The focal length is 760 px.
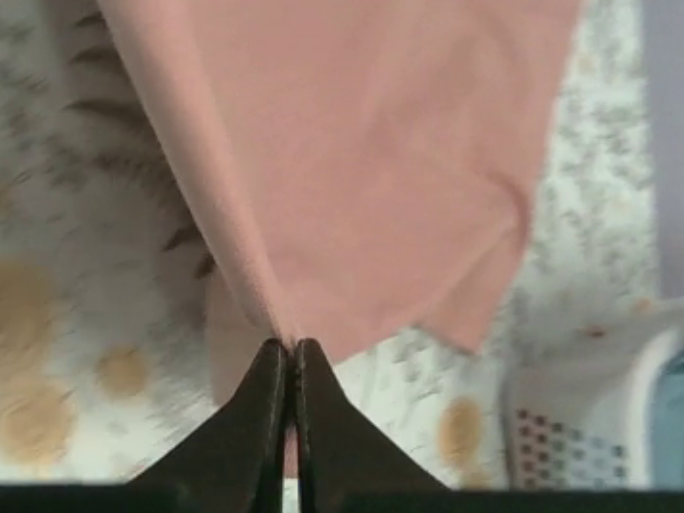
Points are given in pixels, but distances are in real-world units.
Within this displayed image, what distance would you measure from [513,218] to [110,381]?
241 mm

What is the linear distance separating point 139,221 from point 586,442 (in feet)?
0.808

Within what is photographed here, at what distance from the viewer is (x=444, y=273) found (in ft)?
1.289

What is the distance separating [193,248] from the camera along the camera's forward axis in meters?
0.312

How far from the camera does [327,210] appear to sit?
35.0 centimetres

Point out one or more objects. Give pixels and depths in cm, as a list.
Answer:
- cloth (356, 39): 35.9 cm

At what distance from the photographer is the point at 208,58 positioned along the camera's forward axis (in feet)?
1.011

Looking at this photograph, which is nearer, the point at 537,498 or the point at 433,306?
the point at 537,498

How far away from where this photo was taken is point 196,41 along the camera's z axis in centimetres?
30.5

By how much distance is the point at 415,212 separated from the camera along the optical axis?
38.3 centimetres

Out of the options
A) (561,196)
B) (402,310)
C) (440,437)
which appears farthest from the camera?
(561,196)

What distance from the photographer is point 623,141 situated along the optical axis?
20.95 inches

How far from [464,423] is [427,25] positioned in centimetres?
21.7

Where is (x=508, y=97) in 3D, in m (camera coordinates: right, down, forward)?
(0.093, -0.089, 0.429)

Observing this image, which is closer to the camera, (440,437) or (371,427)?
(371,427)

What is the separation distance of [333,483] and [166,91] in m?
0.152

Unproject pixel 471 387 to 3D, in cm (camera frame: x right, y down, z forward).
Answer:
(7.3, 7.4, 43.2)

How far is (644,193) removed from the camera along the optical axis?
0.555m
